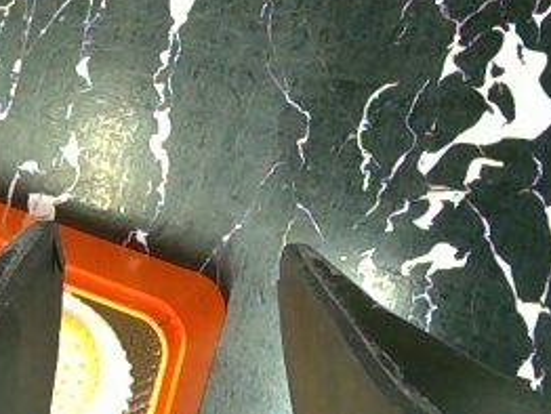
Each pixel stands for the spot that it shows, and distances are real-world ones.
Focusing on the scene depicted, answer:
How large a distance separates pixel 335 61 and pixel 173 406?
0.443 ft

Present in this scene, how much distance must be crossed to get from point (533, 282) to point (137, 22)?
0.571 ft

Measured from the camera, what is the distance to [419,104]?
30.0 centimetres

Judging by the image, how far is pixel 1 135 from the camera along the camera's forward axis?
335 millimetres

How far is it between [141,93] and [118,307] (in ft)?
0.30

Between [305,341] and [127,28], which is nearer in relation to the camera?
[305,341]

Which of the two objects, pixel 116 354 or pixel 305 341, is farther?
pixel 116 354

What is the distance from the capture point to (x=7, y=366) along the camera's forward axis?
10.3cm

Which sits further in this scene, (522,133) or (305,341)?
(522,133)

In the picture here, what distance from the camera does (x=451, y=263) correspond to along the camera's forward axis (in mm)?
304

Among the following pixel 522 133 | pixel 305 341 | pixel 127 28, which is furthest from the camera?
pixel 127 28

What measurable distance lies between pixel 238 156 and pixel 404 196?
0.06 m

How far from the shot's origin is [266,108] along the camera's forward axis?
312mm

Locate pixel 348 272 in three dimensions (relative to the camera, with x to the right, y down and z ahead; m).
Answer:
(0.026, 0.024, 0.312)

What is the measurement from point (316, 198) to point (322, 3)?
7.2 cm

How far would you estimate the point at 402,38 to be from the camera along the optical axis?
0.981 ft

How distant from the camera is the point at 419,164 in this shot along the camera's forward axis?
0.30 m

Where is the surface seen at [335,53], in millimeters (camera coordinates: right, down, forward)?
(21, -56, 304)

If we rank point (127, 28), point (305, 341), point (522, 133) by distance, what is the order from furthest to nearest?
point (127, 28), point (522, 133), point (305, 341)

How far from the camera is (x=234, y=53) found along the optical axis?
312 mm

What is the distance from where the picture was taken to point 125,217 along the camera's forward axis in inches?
12.90

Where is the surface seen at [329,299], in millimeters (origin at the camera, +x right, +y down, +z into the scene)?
(7, 12, 111)
